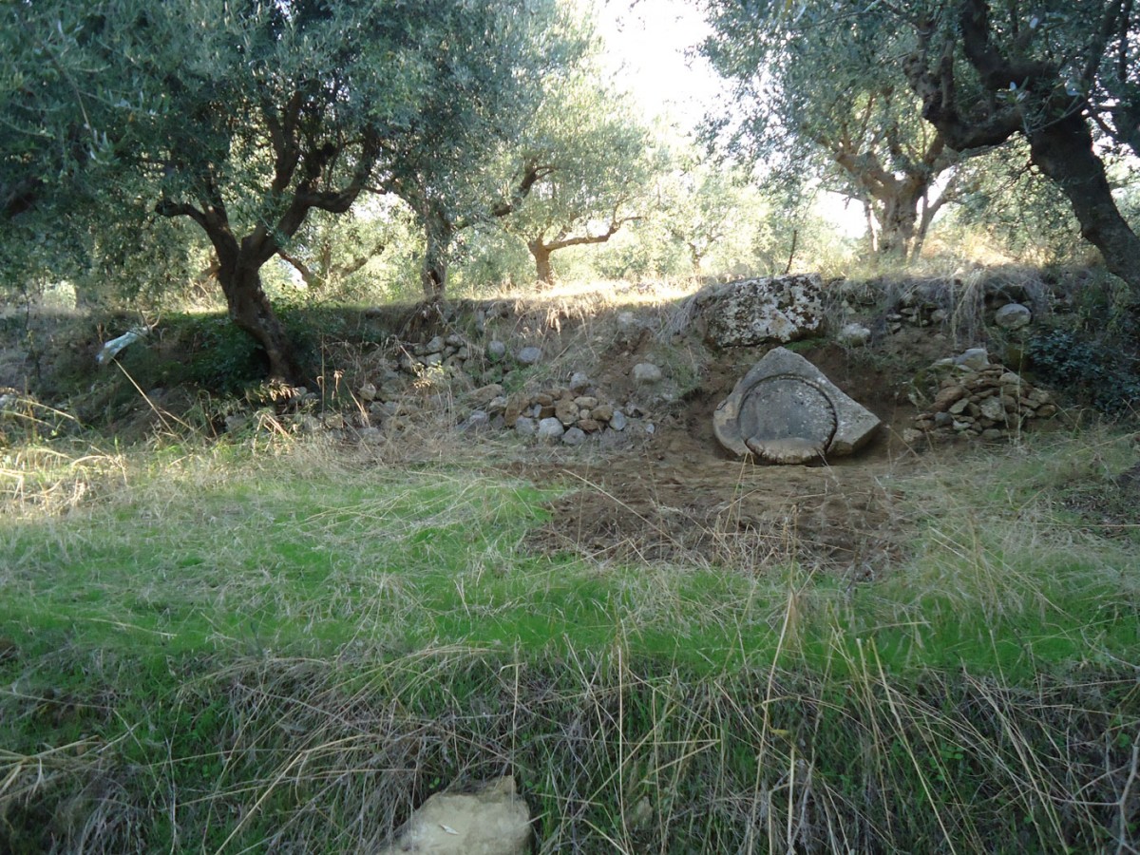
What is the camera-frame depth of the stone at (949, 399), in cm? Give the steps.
Edges: (930, 410), (962, 385)
Physical size across the view ≈ 40.7 cm
Size in the image = √((962 − 930)² + (410 − 385)²) = 41 px
Focal length ≈ 810 px
Distance from the camera = focal length × physical size ÷ size in the image = 810 × 40.7 ÷ 41 = 804.1 cm
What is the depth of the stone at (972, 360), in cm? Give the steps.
Edges: (955, 359), (989, 359)
Physical size across the view ≈ 36.3 cm
Size in the image = 989 − 955 = 34 px
Distance from the camera = focal length × physical size ÷ size in the image = 810 × 36.3 ÷ 34 = 864.8 cm
